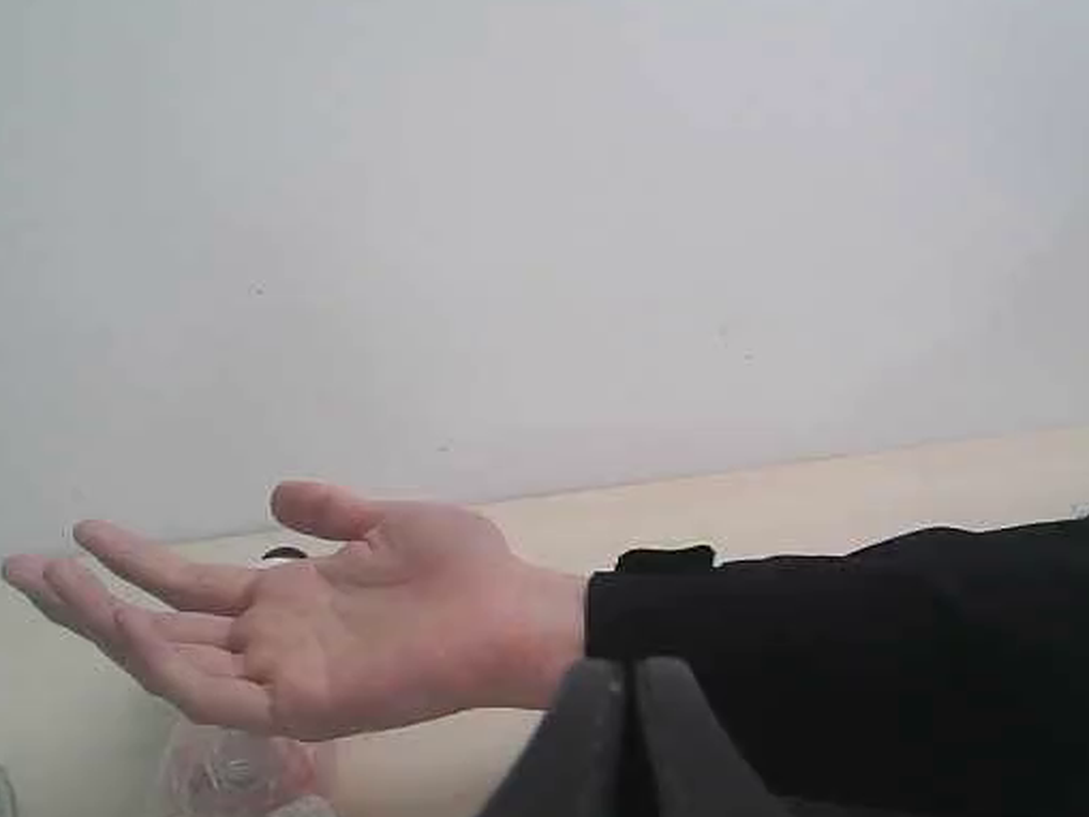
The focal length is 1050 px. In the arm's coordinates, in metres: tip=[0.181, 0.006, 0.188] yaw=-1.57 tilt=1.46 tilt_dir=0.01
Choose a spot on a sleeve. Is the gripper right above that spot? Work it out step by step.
Sleeve: pixel (968, 657)
Going straight down, the gripper lands: below the picture
Offset right in the picture ≈ 0.089 m
Offset up in the picture ≈ 0.157 m
Picture right, in the arm's axes = (cos(yaw), sin(yaw)) = (cos(-1.57), sin(-1.57)) = (0.001, -1.000)
Picture up, in the arm's axes = (-sin(yaw), cos(yaw)) = (1.000, 0.001)
Move = offset right × picture right + offset up × picture up = 0.089 × (0.001, -1.000) + 0.157 × (1.000, 0.001) = (0.157, -0.089) m
Goal = tip + move = (0.181, 0.006) + (0.157, -0.089) = (0.338, -0.083) m
Length of the move = √(0.157² + (-0.089)²) = 0.180 m
Lined up (within 0.02 m)? 0.180 ≥ 0.02, so no
